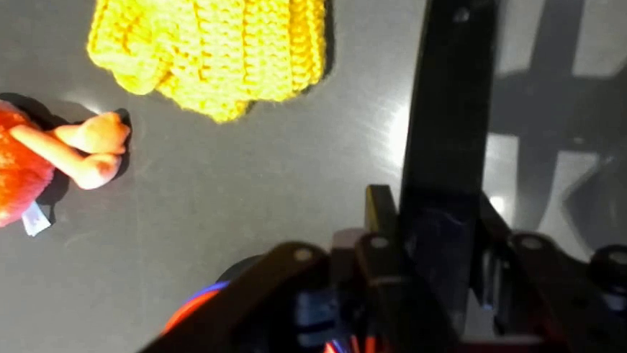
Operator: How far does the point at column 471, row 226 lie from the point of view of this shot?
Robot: 14.1 cm
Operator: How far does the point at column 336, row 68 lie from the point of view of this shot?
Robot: 32.8 cm
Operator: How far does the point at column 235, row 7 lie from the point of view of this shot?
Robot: 29.8 cm
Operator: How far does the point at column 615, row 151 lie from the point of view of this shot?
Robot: 27.9 cm
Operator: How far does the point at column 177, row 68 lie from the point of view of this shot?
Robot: 32.7 cm
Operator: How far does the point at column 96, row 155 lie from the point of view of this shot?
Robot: 38.6 cm
